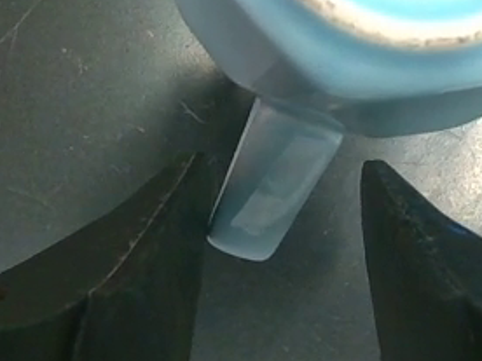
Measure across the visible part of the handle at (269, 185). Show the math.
Real size ≈ 1.8 cm
Opposite edges: (230, 170), (306, 200)
Size in the image = √((306 − 230)² + (200 − 170)²) = 82 px
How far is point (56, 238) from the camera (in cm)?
19.6
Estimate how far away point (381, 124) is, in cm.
10.4
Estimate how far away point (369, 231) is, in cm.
12.9
